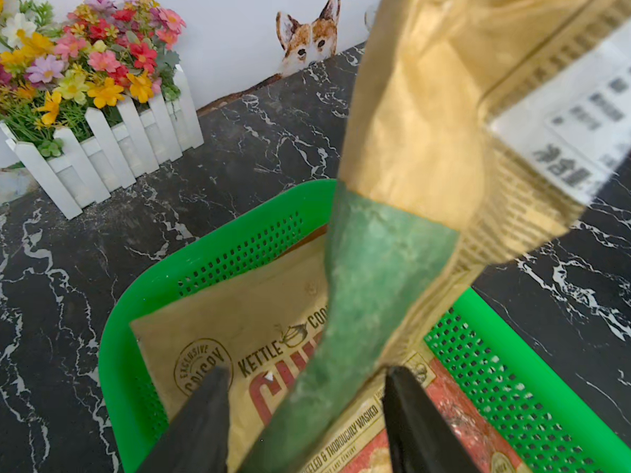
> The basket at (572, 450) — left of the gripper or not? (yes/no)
no
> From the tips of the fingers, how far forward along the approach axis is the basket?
around 7.6 cm
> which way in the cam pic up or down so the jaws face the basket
down
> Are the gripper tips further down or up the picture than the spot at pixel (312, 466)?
up
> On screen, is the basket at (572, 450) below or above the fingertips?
below
